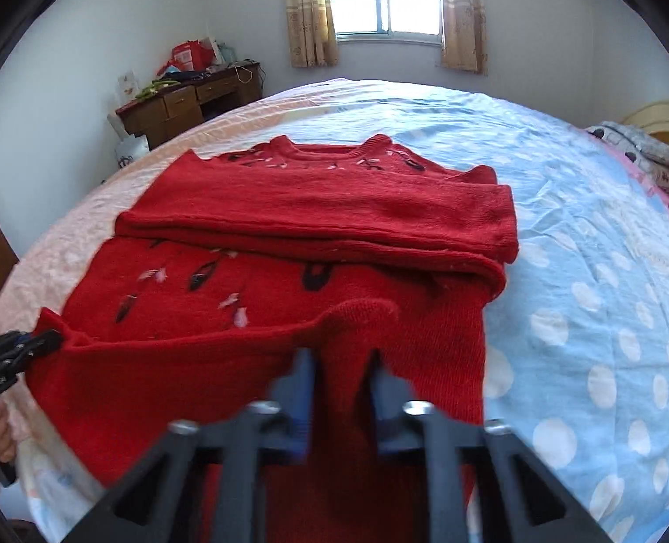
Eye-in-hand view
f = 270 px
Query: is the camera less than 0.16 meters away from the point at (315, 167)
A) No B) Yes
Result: A
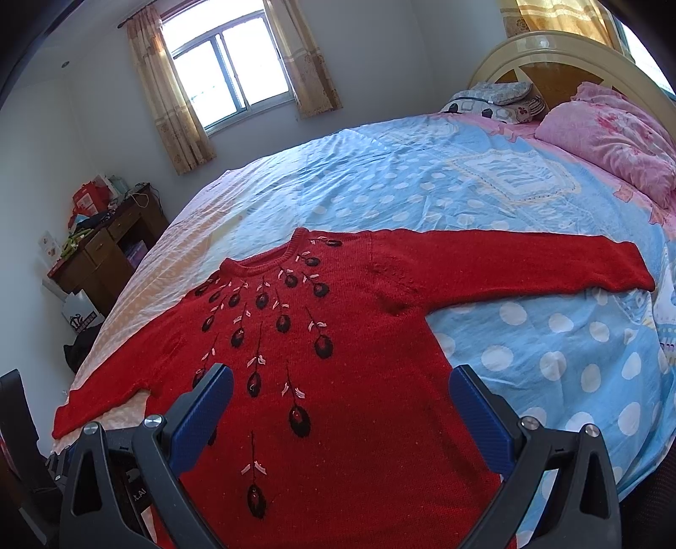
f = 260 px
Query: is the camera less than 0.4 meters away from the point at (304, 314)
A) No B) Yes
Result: B
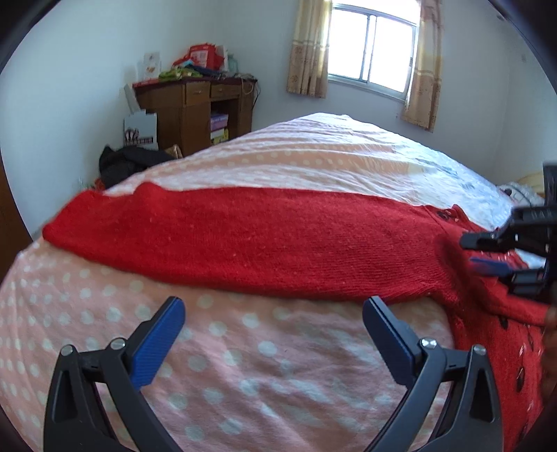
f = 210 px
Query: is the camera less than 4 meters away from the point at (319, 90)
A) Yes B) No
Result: A
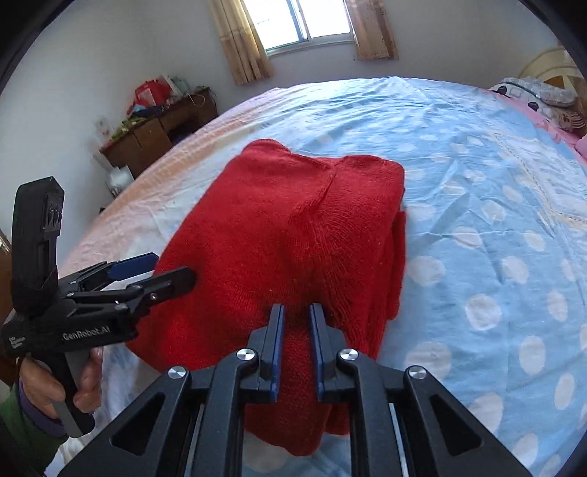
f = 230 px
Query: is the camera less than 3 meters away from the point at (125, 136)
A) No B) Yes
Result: B
